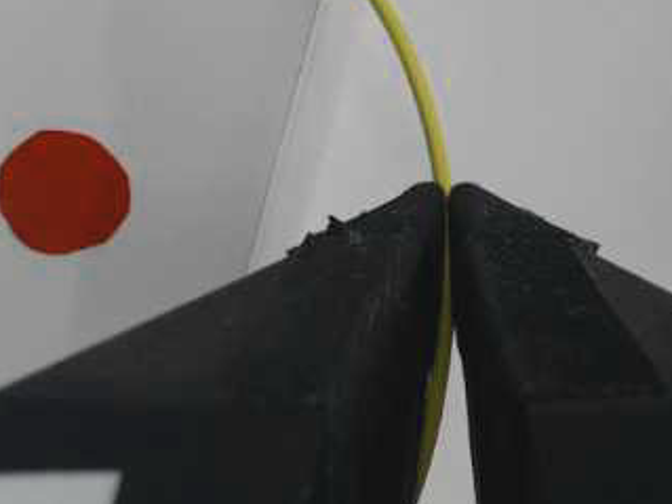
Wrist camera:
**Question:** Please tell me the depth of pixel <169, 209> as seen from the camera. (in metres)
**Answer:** Around 0.179 metres

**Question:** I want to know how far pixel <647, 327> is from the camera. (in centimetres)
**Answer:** Around 9.6 centimetres

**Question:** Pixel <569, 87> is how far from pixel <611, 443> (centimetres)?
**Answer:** Around 13.1 centimetres

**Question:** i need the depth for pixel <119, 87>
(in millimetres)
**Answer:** Around 176 millimetres

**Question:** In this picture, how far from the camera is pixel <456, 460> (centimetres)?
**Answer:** Around 20.6 centimetres

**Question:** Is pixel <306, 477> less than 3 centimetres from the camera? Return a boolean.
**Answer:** False

